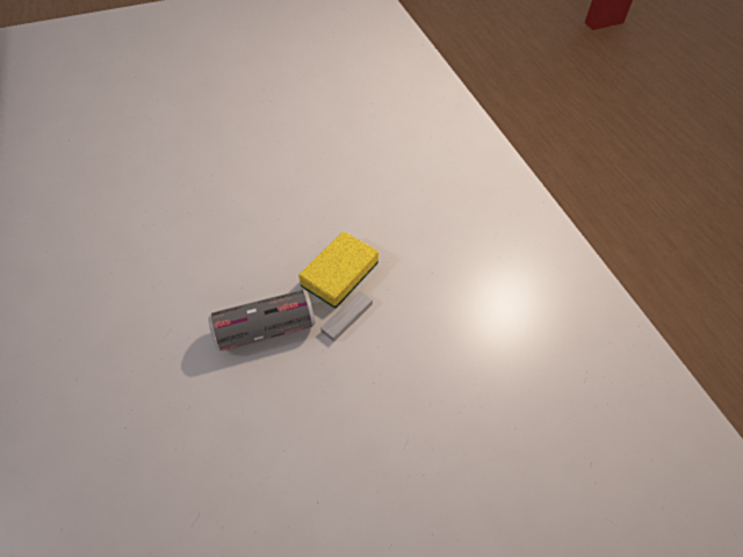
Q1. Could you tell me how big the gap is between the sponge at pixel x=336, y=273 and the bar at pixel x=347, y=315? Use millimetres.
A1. 10 mm

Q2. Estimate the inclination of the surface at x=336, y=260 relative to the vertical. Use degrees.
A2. 90°

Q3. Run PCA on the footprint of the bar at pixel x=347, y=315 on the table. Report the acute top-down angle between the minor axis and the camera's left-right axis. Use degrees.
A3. 41°

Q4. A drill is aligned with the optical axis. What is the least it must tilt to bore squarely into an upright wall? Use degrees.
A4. 54°

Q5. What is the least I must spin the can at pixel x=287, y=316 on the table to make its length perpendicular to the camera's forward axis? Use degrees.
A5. 17°

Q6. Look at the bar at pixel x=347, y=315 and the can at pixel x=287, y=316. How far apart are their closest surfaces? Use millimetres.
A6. 9 mm

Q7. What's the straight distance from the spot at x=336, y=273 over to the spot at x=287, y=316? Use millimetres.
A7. 103 mm

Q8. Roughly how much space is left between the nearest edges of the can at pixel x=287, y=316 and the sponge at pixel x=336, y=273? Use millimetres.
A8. 16 mm

